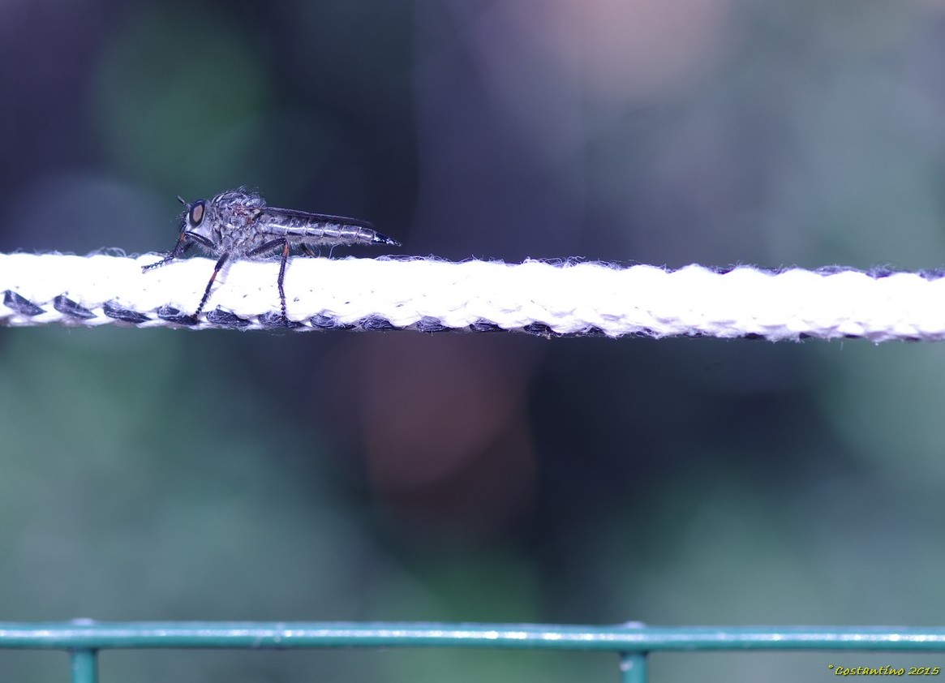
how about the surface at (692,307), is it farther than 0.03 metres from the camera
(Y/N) Y.
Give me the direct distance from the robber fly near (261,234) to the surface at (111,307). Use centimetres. 2.4 centimetres.
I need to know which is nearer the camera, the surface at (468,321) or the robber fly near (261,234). The surface at (468,321).
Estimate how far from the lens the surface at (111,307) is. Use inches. 2.0 inches.
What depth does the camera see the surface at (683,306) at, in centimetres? 4.9 centimetres.
